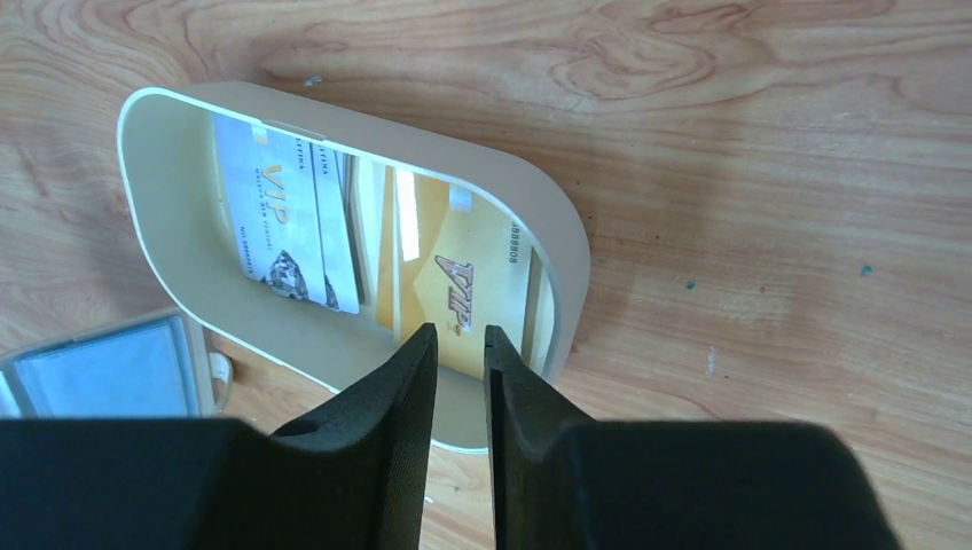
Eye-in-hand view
Counting only the direction the gripper points, the oval tray at [161, 206] is ahead of the jaw tips by 7.9 cm.
Centering the tool tip on the oval tray at [161, 206] calls for a sideways translation of 13.5 cm left.
